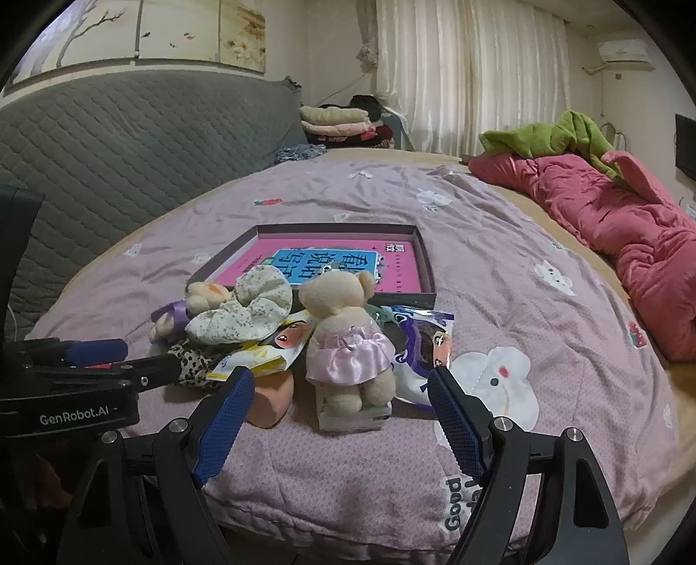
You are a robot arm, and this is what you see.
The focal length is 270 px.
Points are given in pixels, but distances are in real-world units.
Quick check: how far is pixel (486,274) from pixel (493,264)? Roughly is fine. 4 cm
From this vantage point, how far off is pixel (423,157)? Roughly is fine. 140 cm
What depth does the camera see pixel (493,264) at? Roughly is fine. 38 cm
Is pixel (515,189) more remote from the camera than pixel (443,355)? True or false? True
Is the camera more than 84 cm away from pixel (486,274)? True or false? False
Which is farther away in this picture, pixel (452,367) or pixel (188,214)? Pixel (188,214)
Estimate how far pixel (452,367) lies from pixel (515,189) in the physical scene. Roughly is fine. 99 cm
